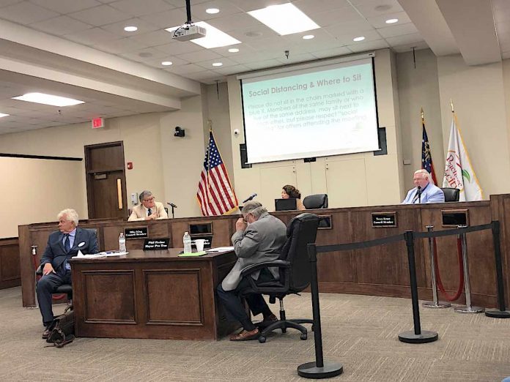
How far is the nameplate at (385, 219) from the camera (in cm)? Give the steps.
Endpoints: (371, 220), (396, 219)
Real span ≈ 28.0 cm
Span in pixels = √((396 − 371)² + (220 − 219)²) = 25 px
Focal length ≈ 610 px
Distance = focal length × real span ÷ span in pixels = 610 × 28.0 ÷ 25 = 683.2 cm
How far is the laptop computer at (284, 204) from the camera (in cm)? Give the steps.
Endpoints: (274, 204), (296, 204)
Real span ≈ 27.6 cm
Span in pixels = 296 − 274 = 22 px
Distance = focal length × real span ÷ span in pixels = 610 × 27.6 ÷ 22 = 765.3 cm
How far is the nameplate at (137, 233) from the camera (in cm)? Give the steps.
Endpoints: (124, 233), (147, 232)
Real span ≈ 31.1 cm
Span in pixels = √((147 − 124)² + (233 − 232)²) = 23 px
Distance = focal length × real span ÷ span in pixels = 610 × 31.1 ÷ 23 = 824.8 cm
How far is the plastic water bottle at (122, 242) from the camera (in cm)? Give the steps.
Endpoints: (121, 232), (123, 252)
Real span ≈ 20.3 cm
Span in pixels = √((123 − 121)² + (252 − 232)²) = 20 px
Distance = focal length × real span ÷ span in pixels = 610 × 20.3 ÷ 20 = 619.1 cm
